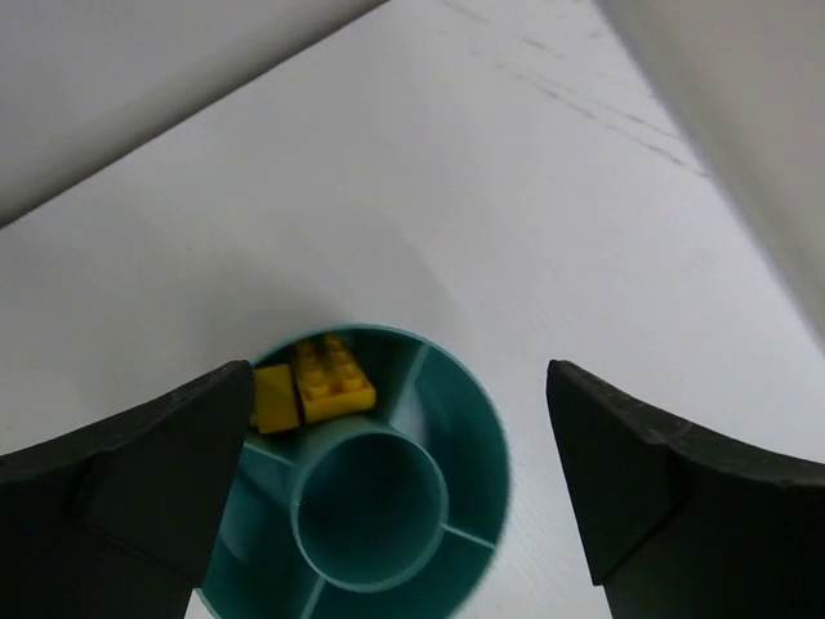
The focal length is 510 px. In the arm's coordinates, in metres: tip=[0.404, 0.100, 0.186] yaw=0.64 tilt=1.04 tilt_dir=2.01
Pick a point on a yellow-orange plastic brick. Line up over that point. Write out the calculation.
Yellow-orange plastic brick: pixel (333, 386)
Where the gripper would land: (339, 373)
Offset right in the picture ~ -0.004 m
Offset up in the picture ~ -0.005 m
Picture right, in the arm's axes = (cos(yaw), sin(yaw)) = (cos(0.64), sin(0.64)) = (0.802, 0.597)
Picture up, in the arm's axes = (-sin(yaw), cos(yaw)) = (-0.597, 0.802)
Move = offset right * picture right + offset up * picture up = -0.004 * (0.802, 0.597) + (-0.005) * (-0.597, 0.802) = (0.000, -0.006) m
Goal = tip + move = (0.404, 0.100) + (0.000, -0.006) = (0.404, 0.094) m
Length of the move = sqrt(0.000**2 + (-0.006)**2) = 0.006 m
Lined up already (within 0.02 m)? 0.006 < 0.02, so yes
